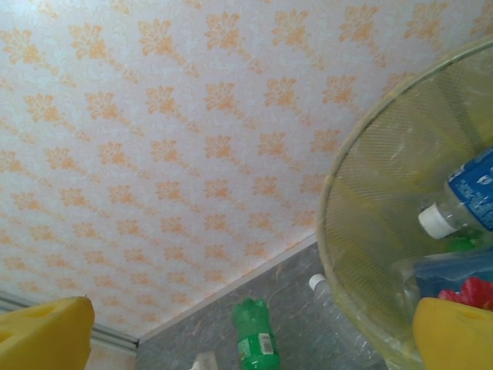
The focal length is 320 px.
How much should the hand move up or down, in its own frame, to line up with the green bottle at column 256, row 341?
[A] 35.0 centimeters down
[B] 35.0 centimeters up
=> A
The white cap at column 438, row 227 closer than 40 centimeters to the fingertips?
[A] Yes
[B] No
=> A
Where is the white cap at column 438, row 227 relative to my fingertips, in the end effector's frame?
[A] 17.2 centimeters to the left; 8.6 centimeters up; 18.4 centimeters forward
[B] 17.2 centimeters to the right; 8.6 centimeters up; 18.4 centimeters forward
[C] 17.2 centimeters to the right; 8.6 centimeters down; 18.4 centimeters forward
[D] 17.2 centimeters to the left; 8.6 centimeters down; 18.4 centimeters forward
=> C
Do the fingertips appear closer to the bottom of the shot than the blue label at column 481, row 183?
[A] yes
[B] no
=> A
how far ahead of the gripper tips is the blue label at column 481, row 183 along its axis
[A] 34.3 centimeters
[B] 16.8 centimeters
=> B
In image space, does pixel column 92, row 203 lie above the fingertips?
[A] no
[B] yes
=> B
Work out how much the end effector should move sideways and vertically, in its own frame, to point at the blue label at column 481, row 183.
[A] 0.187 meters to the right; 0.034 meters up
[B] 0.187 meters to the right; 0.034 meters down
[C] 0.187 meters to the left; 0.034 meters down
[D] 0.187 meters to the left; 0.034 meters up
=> B
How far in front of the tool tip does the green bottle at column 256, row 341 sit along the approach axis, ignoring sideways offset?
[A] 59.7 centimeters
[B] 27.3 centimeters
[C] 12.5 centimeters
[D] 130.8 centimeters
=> B
